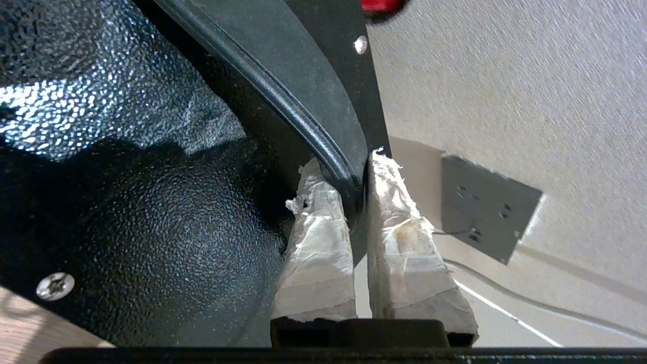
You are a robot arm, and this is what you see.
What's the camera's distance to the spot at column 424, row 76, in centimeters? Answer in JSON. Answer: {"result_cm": 25.9}
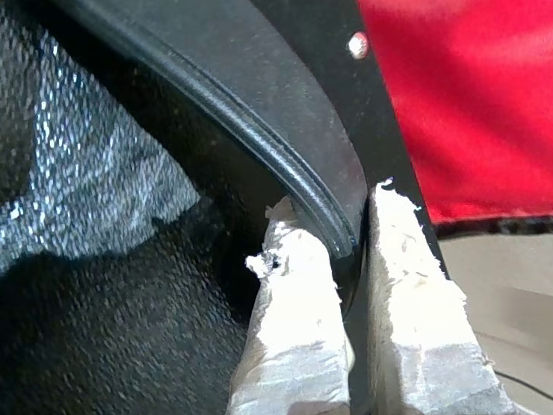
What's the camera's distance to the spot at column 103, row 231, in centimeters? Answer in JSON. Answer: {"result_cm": 12.7}
